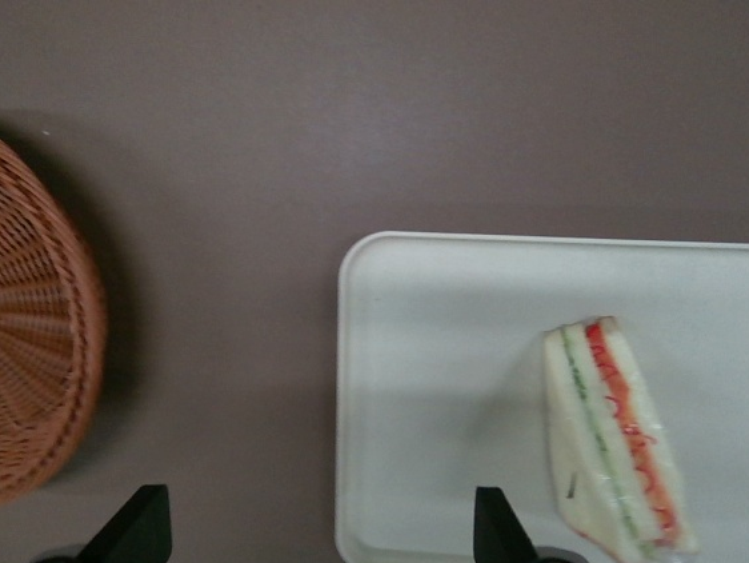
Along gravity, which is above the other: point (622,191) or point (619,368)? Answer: point (619,368)
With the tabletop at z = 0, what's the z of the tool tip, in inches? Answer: about 8.2 inches
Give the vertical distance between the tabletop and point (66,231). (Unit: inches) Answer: about 2.2 inches
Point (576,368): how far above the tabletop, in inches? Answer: about 1.1 inches
